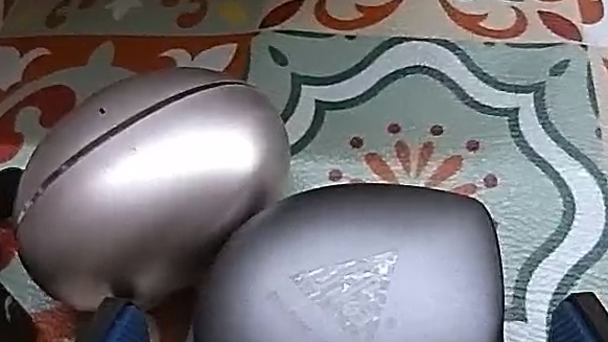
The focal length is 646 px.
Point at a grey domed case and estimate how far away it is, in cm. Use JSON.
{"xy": [352, 333], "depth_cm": 9.7}
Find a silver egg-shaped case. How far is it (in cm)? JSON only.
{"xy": [155, 187], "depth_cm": 11.7}
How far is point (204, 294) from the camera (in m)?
0.11
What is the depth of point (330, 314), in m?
0.10
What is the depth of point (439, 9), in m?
0.18
